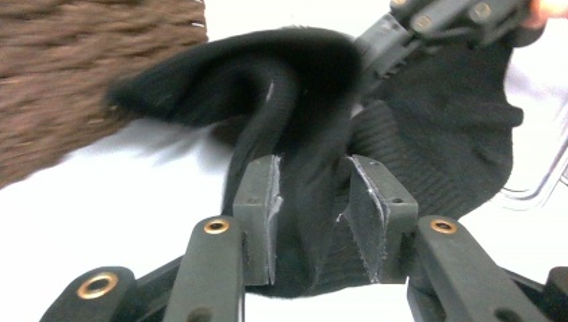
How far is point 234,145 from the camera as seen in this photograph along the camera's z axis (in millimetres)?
146

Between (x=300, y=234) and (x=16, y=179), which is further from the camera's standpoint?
(x=16, y=179)

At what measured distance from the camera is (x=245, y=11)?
19.4 cm

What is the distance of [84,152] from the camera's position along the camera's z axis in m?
0.131

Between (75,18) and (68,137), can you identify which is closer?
(75,18)

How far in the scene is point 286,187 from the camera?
0.095 metres

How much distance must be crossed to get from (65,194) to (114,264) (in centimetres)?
3.8

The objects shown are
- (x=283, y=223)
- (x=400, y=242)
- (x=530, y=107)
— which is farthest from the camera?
(x=530, y=107)

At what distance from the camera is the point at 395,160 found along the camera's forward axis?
14.3 cm

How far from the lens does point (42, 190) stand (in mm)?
121

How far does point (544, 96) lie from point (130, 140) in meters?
0.267

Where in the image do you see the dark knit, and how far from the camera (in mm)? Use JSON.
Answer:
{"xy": [310, 202], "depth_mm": 95}

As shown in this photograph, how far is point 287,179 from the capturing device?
9.7 centimetres

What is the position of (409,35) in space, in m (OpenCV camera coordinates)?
(0.057, -0.058, 0.133)

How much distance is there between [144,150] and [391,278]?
0.118 meters

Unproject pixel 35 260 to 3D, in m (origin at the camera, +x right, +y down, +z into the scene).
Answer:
(-0.094, 0.038, 0.110)

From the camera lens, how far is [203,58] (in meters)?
0.107

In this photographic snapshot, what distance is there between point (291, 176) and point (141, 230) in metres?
0.070
